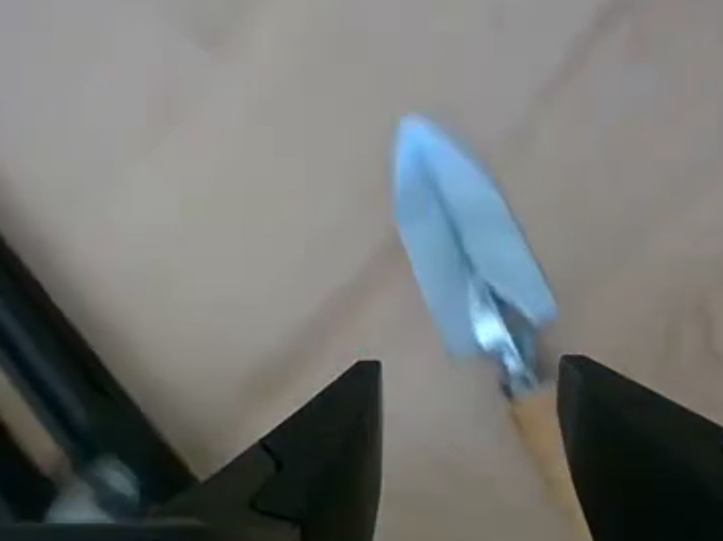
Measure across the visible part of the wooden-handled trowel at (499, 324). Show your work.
True size ≈ 3.6 cm
Opposite edges: (448, 350), (554, 297)
Size in the image = sqrt((554 - 448)^2 + (350 - 297)^2) = 119 px
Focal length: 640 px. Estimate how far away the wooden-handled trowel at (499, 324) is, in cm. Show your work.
Depth = focal length * true size / size in the image = 640 * 3.6 / 119 = 19.4 cm
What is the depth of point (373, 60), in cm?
20.1
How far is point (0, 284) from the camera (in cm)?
23.8
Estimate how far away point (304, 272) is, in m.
0.212
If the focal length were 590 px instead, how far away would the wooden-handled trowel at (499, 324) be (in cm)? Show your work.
Depth = focal length * true size / size in the image = 590 * 3.6 / 119 = 17.8 cm
